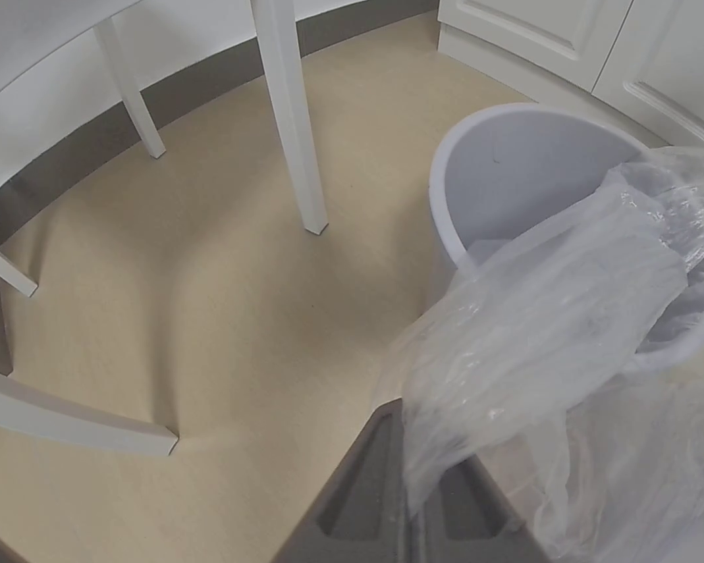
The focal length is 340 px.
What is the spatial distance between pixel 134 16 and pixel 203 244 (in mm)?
429

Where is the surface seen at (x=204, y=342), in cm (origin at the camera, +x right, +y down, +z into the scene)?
(-18.5, 7.8, 42.1)

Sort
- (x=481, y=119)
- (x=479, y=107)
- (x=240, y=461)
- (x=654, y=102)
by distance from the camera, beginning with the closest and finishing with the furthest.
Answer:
1. (x=481, y=119)
2. (x=240, y=461)
3. (x=654, y=102)
4. (x=479, y=107)

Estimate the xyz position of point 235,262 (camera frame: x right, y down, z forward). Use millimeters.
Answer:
(-162, -24, 470)

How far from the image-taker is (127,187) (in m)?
0.56

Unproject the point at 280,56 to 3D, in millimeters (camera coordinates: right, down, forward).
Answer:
(-67, -186, 250)

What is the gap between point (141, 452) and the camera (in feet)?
1.04

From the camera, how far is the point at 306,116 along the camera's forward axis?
0.32m

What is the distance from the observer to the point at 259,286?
1.480 ft

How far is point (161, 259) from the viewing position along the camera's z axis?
18.89 inches

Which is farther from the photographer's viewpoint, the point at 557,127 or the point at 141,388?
the point at 141,388

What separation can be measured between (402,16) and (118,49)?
2.557 feet

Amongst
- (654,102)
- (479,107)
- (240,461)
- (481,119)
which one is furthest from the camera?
(479,107)

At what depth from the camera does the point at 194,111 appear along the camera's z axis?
644 mm

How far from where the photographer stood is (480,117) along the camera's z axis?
233mm

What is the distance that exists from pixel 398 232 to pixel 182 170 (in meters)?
0.40

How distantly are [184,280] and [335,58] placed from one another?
0.62 meters

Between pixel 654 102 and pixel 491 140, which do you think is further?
pixel 654 102

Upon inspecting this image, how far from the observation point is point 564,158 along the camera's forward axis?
0.27 meters

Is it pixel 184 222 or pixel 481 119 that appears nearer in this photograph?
pixel 481 119

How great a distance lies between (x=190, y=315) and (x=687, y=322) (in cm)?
49.7

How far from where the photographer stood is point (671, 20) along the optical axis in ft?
0.94

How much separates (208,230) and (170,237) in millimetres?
63
